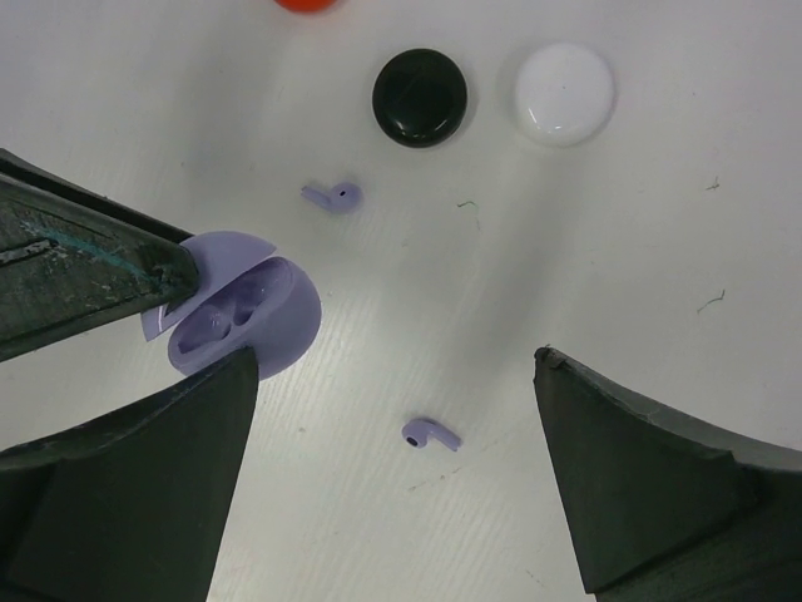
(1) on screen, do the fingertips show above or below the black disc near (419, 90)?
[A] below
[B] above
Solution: A
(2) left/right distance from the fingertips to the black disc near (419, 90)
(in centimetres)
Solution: right 1.2 cm
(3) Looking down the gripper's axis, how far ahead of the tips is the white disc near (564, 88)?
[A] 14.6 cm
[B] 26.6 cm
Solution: A
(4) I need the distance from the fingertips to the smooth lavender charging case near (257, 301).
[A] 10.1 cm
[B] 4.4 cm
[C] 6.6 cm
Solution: B
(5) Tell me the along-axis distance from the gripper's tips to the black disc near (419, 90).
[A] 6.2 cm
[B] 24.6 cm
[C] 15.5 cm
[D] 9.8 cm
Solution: C
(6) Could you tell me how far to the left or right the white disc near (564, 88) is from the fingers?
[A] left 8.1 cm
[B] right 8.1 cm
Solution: B
